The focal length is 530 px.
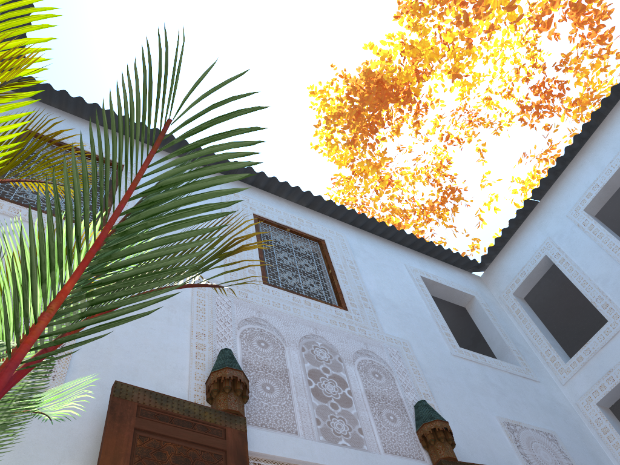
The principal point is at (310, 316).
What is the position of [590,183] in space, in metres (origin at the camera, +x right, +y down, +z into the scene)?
(2.45, -1.16, 4.63)

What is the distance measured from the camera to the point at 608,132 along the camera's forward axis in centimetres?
460

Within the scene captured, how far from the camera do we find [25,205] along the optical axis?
2.88 meters

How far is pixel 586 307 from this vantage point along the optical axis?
240 inches

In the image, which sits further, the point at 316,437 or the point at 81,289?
the point at 316,437

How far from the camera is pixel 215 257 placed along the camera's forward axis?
121 cm

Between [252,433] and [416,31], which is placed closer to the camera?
[252,433]

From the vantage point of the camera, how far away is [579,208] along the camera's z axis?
4.66 meters

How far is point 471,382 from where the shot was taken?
3694 millimetres

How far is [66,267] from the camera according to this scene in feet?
4.13

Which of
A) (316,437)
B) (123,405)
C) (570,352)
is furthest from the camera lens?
(570,352)

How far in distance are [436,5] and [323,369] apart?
781cm

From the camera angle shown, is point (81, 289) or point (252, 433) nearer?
point (81, 289)

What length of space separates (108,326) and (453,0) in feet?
34.4

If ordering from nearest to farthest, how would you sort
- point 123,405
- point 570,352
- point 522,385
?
point 123,405, point 522,385, point 570,352

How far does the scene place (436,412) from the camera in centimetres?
300

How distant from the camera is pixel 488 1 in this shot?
736cm

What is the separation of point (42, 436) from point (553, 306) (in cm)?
557

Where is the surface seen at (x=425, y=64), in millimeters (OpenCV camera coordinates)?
(1768, -3840, 8087)

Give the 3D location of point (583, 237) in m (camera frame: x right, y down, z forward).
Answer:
(2.34, -0.68, 4.53)

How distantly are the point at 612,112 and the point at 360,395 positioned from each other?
363 centimetres

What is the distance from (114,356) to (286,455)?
0.87 metres

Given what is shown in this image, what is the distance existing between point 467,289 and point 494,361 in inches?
45.0
